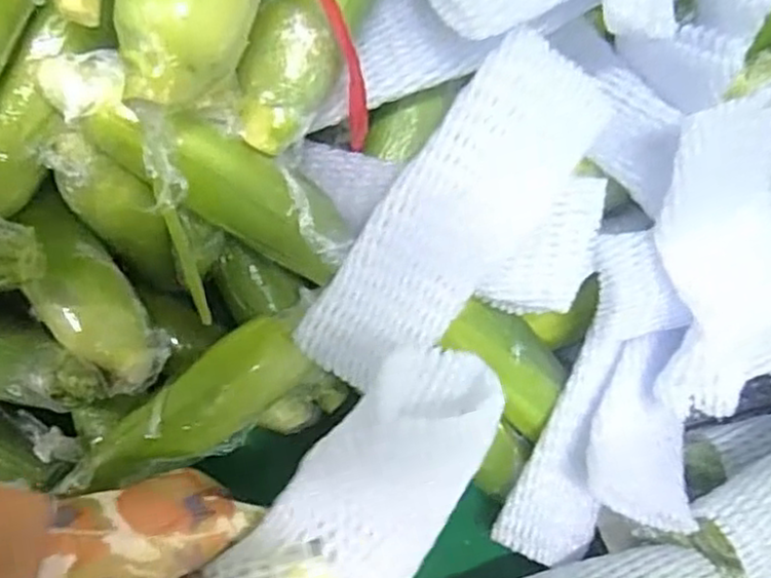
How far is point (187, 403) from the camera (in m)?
0.44
